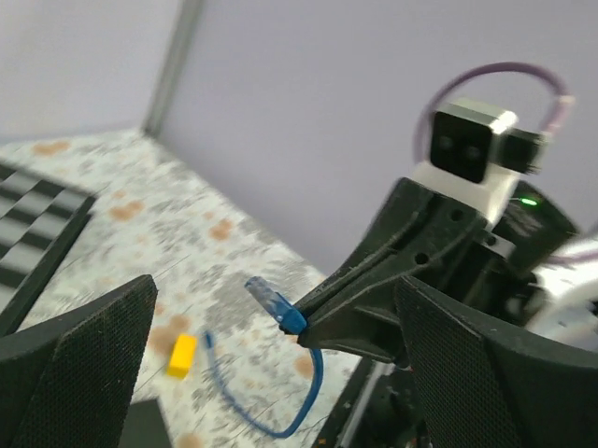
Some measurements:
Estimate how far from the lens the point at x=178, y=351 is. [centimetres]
About 49.8 centimetres.

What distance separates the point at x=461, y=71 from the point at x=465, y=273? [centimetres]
About 55.1 centimetres.

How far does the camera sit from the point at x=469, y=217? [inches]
About 8.8 inches.

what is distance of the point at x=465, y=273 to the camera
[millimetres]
About 240 millimetres.

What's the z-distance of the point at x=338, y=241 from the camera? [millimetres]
About 868 millimetres.

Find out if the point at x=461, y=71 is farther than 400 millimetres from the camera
Yes.

